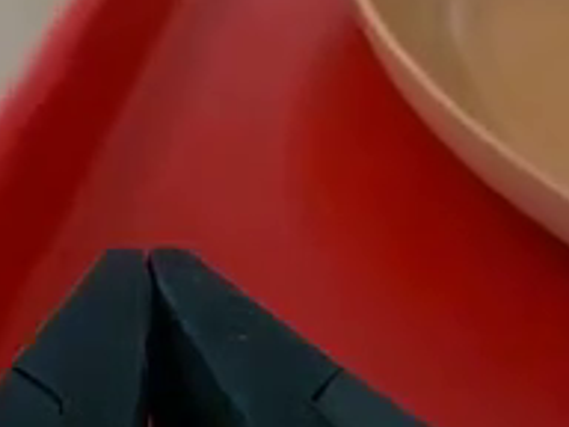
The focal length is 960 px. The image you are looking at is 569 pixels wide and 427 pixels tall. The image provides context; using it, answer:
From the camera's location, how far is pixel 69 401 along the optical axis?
0.068m

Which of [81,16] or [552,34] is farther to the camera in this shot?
[552,34]

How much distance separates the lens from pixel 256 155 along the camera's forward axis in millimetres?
250

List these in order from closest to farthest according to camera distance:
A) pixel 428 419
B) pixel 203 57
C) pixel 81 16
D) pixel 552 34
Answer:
pixel 428 419
pixel 81 16
pixel 203 57
pixel 552 34

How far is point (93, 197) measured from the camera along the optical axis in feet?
0.759

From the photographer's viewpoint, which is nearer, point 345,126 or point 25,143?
point 25,143

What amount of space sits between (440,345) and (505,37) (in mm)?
113

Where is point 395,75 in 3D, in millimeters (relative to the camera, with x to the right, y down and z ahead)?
(25, -33, 234)

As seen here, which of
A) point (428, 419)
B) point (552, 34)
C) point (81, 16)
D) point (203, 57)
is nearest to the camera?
point (428, 419)

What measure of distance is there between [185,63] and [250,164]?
43mm

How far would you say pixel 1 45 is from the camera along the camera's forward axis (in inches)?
10.73

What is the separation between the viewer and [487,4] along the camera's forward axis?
0.302 metres

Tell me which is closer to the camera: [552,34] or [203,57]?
[203,57]

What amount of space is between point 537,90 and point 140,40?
108 millimetres

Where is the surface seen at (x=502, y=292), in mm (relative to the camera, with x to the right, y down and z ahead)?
(47, 17, 233)

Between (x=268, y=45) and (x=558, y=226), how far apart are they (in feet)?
0.346

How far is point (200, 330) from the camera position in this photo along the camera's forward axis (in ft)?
0.275

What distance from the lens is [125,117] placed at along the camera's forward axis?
0.253m

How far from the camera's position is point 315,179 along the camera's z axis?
248 millimetres

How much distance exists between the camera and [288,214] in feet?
0.780

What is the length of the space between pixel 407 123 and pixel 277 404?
8.00 inches

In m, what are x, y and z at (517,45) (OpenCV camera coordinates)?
(0.064, -0.048, 0.291)

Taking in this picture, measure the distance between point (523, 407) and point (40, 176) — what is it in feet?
0.369
